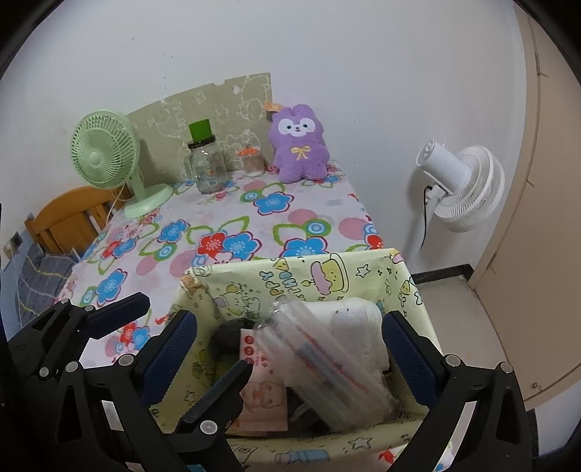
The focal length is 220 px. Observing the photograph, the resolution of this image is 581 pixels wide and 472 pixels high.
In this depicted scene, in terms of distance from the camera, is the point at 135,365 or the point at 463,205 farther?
the point at 463,205

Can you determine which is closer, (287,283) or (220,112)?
(287,283)

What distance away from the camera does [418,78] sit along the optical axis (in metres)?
0.440

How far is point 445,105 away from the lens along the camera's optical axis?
0.482m

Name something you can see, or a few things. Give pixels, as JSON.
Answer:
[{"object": "clear pouch", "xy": [326, 363]}]

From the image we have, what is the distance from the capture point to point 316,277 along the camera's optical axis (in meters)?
0.194

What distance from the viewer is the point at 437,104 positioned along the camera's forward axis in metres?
0.488

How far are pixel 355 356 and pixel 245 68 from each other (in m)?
0.655

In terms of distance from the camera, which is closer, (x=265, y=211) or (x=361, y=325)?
(x=361, y=325)

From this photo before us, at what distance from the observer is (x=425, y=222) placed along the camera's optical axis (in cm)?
60.3

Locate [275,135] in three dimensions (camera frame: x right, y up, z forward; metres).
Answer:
(-0.033, 0.280, 0.505)

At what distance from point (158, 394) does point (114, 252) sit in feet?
1.606

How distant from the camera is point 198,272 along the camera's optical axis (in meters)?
0.188

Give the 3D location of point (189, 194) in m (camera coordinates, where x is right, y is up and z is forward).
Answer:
(-0.271, 0.147, 0.558)

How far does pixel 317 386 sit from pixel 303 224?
11.62 inches

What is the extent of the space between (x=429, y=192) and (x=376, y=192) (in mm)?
199

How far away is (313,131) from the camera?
19.28 inches

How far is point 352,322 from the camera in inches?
6.52
